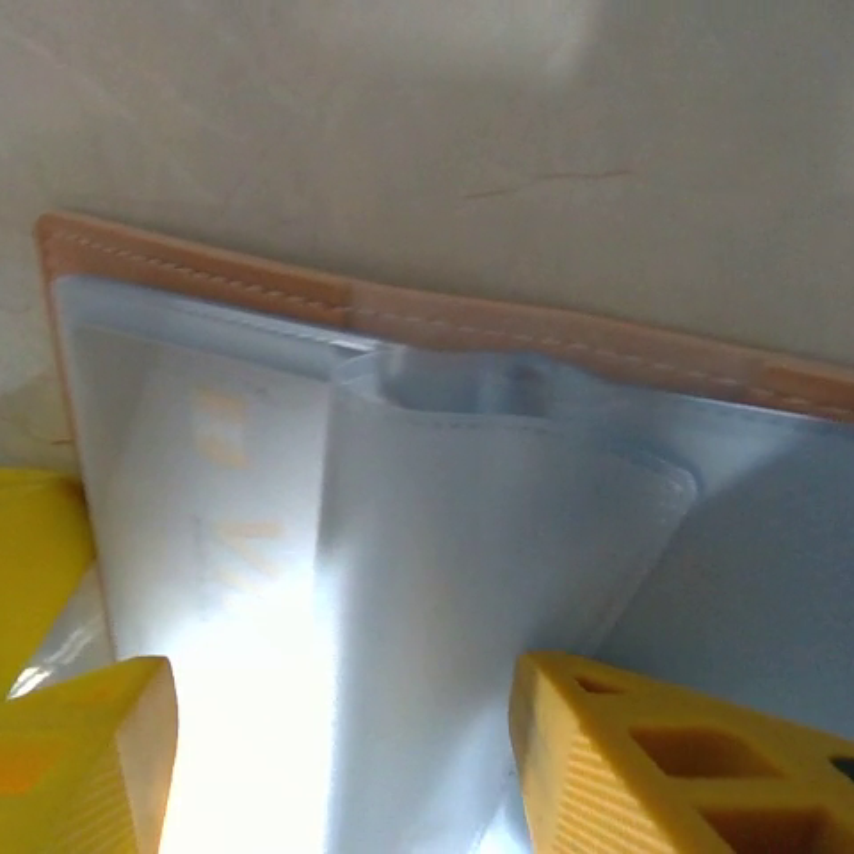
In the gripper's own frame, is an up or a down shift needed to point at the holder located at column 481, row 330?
Up.
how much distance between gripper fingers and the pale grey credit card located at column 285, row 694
Approx. 3.7 cm.
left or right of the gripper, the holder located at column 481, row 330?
Right.
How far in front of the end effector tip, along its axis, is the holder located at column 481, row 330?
Approx. 1.0 cm.
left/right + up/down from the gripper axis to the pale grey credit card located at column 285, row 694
Left: 1.0 cm, down: 2.7 cm.
